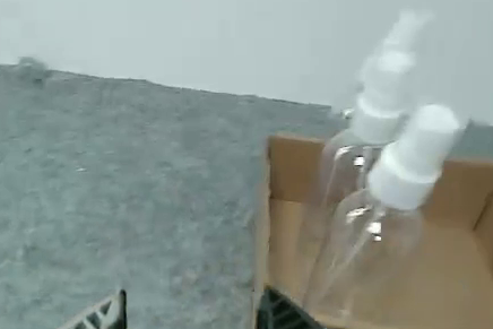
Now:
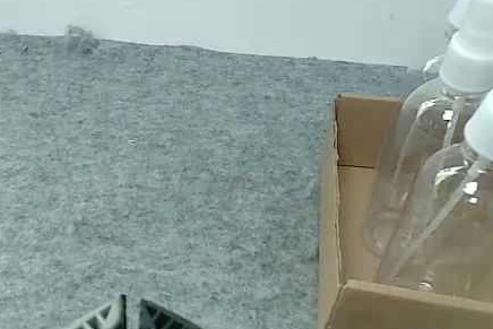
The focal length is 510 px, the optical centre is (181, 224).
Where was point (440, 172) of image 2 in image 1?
[350, 213]
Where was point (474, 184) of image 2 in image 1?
[378, 224]
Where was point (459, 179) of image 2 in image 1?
[365, 219]
